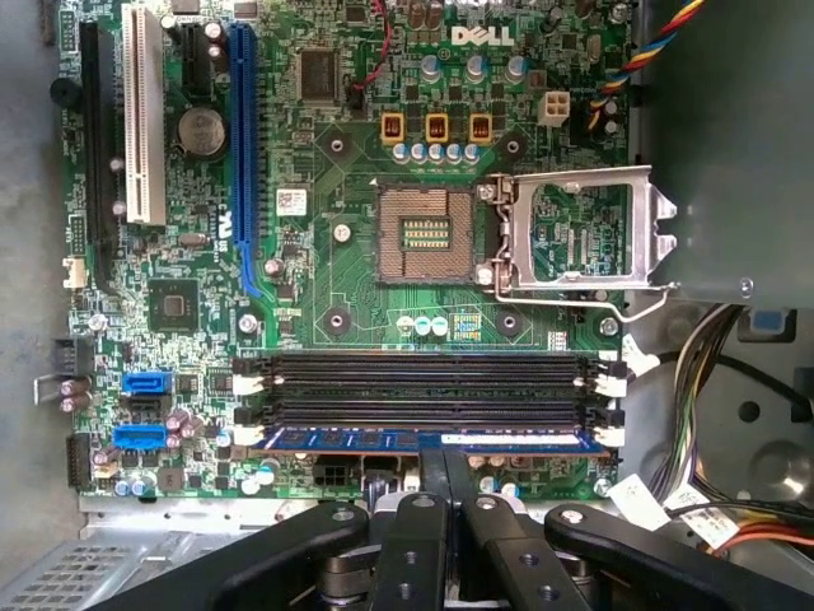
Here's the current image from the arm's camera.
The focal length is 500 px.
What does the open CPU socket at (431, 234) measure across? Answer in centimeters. 4.0 centimeters
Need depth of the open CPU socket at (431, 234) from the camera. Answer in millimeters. 216 millimeters
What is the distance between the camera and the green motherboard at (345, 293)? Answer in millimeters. 219 millimeters
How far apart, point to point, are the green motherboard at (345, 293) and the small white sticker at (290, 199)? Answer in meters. 0.047 meters
